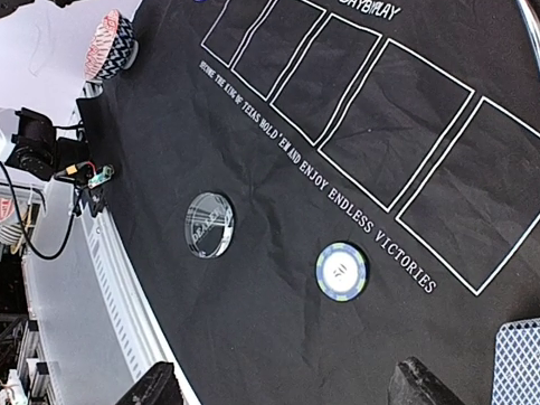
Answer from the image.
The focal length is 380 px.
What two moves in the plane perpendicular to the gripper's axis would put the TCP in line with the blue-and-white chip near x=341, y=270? Shift 41 mm to the right and 72 mm down.
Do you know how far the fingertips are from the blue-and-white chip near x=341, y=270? About 163 mm straight-line.
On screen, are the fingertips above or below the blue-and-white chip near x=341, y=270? The fingertips appear below the blue-and-white chip near x=341, y=270 in the photo.
